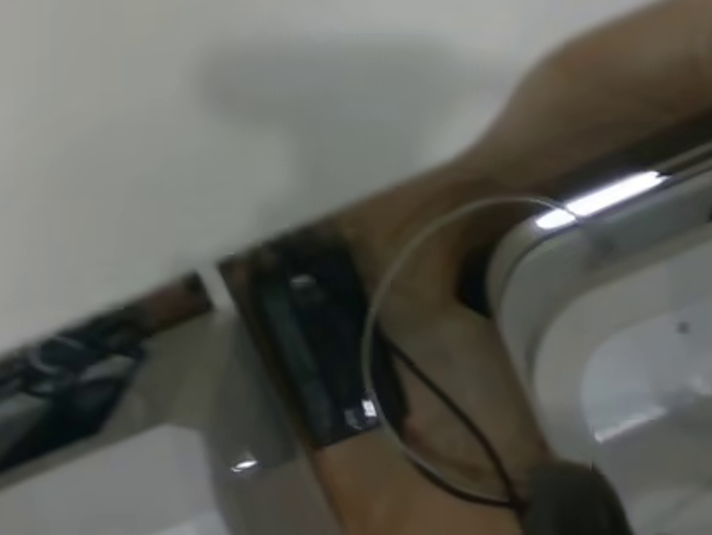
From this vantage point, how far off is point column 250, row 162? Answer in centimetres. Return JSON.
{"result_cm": 43.0}

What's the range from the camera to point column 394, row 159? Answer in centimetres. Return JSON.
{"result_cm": 43.0}

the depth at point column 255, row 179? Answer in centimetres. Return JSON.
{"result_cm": 43.1}

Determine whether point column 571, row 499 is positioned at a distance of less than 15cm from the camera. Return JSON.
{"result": true}

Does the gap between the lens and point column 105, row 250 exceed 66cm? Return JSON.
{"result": false}

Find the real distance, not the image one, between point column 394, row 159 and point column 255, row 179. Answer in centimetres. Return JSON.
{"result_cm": 5.8}

